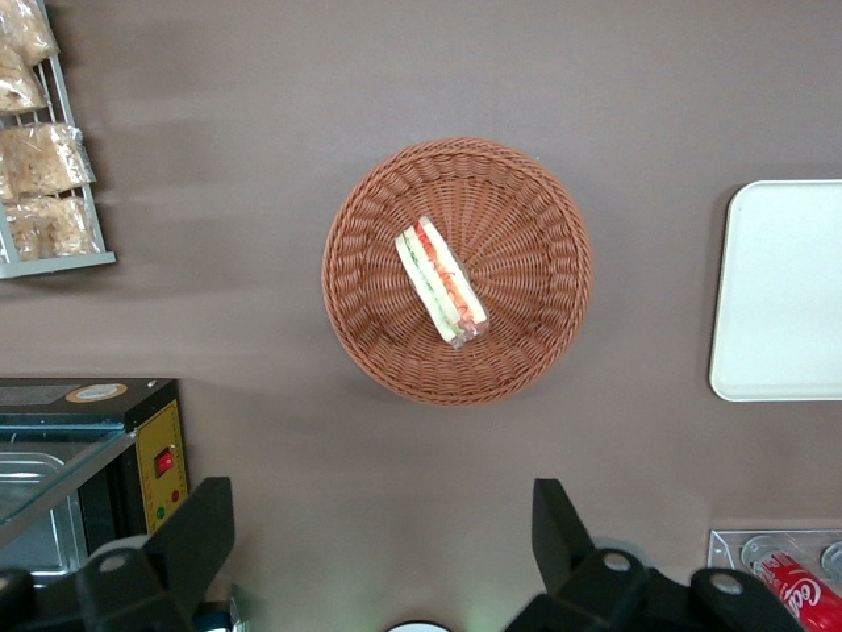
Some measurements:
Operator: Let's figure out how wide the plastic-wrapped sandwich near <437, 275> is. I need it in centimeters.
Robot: 5.2 cm.
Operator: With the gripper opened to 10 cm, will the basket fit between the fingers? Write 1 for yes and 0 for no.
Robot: 0
